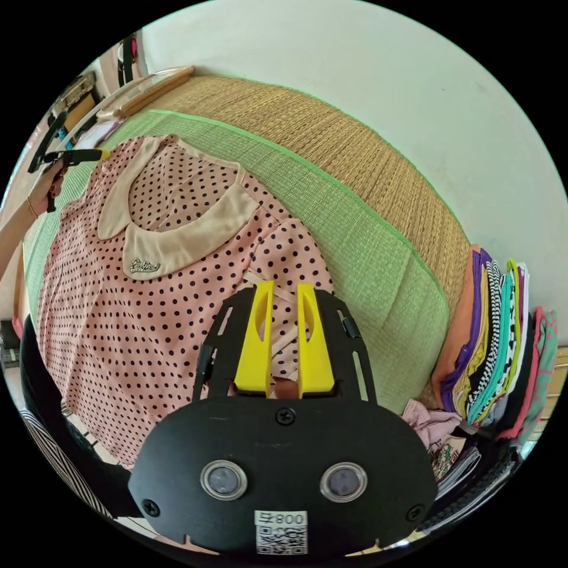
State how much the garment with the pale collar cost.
Can't tell its price from the photo
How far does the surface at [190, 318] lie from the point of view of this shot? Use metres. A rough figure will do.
I'd say 0.18m.
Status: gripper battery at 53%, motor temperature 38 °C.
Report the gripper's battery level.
The gripper's battery level is 53%.
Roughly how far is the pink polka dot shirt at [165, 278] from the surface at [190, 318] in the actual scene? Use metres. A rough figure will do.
roughly 0.06m
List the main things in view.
Polka dot shirt, woven mats, folded clothes, gripper, wall
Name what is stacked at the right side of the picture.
It is a stack of colorful folded clothes.
